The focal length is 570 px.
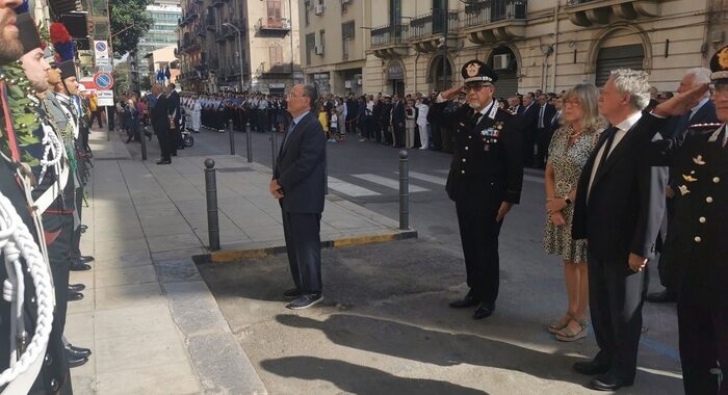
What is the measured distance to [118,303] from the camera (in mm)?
4789

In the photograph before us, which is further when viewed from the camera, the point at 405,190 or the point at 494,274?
the point at 405,190

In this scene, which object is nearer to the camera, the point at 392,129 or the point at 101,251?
the point at 101,251

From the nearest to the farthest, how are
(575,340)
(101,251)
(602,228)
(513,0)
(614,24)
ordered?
(602,228), (575,340), (101,251), (614,24), (513,0)

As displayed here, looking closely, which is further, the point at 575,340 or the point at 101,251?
the point at 101,251

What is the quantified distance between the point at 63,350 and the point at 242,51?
198 ft

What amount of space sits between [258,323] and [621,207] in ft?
9.37

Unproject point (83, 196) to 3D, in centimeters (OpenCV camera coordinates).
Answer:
(-270, -1, 546)

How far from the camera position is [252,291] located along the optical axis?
5328mm

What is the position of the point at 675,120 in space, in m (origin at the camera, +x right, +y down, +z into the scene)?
(3.04, -0.76, 5.54)

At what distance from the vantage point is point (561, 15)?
19531mm

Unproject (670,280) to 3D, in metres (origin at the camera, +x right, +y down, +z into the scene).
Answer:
(1.54, 0.42, 2.85)

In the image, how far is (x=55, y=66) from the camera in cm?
600

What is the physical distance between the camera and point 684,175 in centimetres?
276

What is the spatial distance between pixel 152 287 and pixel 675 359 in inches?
169

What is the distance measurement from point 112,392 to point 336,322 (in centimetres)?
177

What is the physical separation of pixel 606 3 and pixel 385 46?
48.3 feet

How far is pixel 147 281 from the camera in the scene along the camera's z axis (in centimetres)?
536

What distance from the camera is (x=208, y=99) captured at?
32594mm

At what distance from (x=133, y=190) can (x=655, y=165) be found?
9479 mm

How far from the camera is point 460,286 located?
5.38 meters

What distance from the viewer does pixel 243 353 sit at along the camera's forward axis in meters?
3.92

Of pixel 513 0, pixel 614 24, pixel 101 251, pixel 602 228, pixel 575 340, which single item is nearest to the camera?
pixel 602 228
